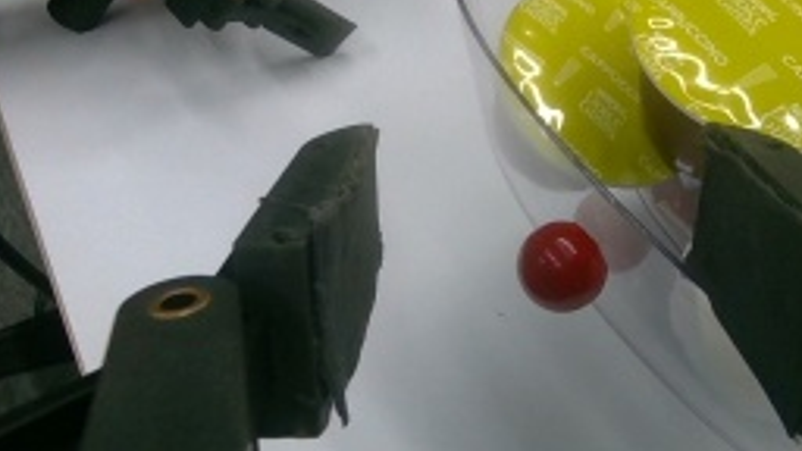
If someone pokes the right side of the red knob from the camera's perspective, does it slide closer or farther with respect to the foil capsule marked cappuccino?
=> farther
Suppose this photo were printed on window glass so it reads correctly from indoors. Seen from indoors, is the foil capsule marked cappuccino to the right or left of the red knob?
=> right
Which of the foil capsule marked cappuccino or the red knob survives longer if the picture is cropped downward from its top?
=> the red knob
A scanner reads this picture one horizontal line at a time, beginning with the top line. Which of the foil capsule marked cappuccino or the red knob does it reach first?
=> the foil capsule marked cappuccino
